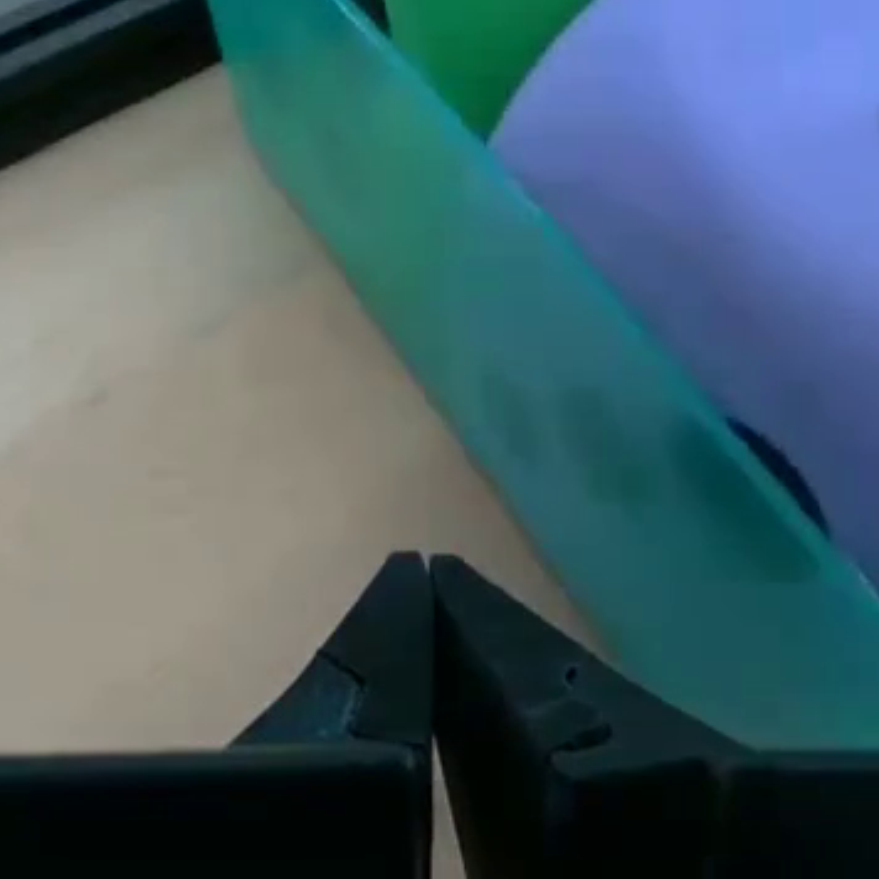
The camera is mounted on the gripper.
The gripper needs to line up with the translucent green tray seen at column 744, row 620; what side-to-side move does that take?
Right: 3.3 centimeters
